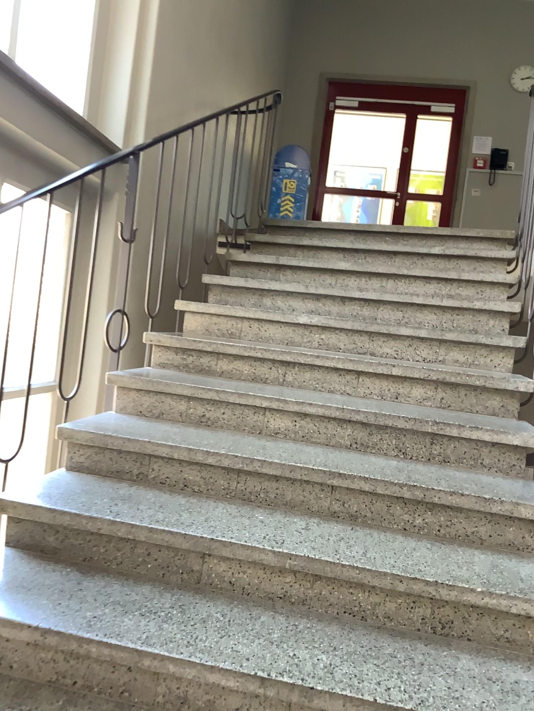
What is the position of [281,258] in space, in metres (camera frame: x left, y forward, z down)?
(-0.09, 3.58, -0.54)

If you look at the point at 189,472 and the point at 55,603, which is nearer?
the point at 55,603

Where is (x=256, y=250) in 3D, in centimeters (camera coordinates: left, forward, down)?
(6, 371, -61)

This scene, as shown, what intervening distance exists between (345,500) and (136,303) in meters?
1.40

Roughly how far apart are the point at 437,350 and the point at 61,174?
1.74 m

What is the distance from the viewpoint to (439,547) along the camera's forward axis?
1700 millimetres

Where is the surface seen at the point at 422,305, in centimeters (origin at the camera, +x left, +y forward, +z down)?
(-78, 294, -21)

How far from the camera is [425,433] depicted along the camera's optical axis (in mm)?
2094

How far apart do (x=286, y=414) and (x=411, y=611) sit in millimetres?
866

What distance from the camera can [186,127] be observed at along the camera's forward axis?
2914 millimetres

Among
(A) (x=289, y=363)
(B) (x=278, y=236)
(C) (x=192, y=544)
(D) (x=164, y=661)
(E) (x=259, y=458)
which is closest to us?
(D) (x=164, y=661)

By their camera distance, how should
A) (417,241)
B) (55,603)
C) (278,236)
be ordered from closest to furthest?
1. (55,603)
2. (417,241)
3. (278,236)

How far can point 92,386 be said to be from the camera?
2.42 m

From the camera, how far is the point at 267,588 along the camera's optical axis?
1.60 metres

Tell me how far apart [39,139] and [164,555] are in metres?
1.58

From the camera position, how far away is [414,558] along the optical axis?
1.61m

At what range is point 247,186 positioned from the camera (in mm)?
3820

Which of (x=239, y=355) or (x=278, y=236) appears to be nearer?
(x=239, y=355)

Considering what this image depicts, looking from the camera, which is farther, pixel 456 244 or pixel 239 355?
pixel 456 244

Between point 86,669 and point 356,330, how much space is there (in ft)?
5.89

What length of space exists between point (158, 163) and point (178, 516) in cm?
214

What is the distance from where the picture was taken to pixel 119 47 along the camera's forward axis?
295 cm

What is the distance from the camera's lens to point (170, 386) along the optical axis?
229 centimetres
